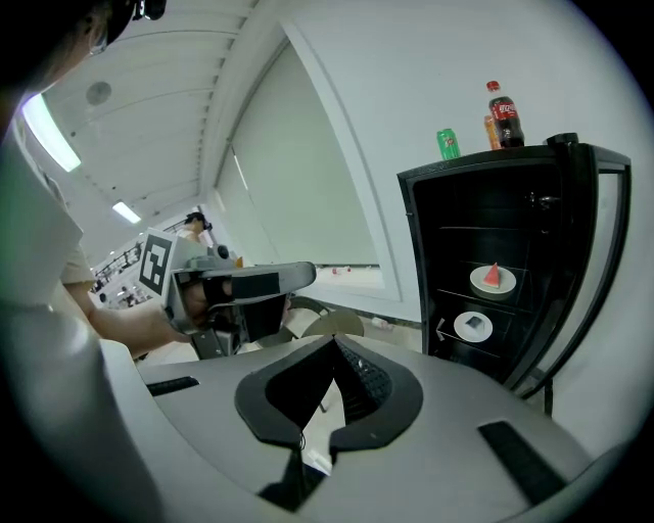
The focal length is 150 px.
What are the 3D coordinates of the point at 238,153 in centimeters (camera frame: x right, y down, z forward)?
(-129.3, -145.8, 164.6)

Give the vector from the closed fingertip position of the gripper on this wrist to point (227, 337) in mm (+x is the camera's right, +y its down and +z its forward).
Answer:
(-102, 25, 24)

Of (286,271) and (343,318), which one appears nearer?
(286,271)

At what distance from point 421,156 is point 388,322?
1.156 metres

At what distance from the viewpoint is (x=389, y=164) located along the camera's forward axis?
0.644m

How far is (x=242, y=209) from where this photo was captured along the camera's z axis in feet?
7.437

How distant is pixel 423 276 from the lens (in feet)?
1.419

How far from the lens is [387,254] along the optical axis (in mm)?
888

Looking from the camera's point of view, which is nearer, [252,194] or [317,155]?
[317,155]

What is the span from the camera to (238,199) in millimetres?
2220

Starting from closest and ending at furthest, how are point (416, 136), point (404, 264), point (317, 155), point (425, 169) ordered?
point (425, 169) < point (416, 136) < point (404, 264) < point (317, 155)

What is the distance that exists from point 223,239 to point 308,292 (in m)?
3.196

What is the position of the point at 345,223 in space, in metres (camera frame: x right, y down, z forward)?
(0.093, -0.303, 1.205)

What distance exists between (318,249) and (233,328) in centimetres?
146.2

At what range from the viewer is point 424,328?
20.39 inches

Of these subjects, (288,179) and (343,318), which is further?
(288,179)

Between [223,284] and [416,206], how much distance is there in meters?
0.419

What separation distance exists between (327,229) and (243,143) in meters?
1.602

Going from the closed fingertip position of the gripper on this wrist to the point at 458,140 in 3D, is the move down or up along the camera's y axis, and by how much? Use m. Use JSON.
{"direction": "up", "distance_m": 0.528}

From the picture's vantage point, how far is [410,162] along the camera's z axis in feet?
1.911

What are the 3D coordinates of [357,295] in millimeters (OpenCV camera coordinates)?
(193, 290, 1277)

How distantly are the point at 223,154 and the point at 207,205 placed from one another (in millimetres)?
1973

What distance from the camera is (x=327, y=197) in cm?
118.6

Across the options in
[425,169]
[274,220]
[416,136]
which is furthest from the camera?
[274,220]

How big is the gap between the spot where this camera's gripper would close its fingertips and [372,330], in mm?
1262

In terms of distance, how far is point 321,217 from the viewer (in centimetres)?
133.5

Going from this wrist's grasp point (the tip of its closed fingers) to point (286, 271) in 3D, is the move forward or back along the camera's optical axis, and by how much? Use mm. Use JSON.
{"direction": "forward", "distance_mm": 35}
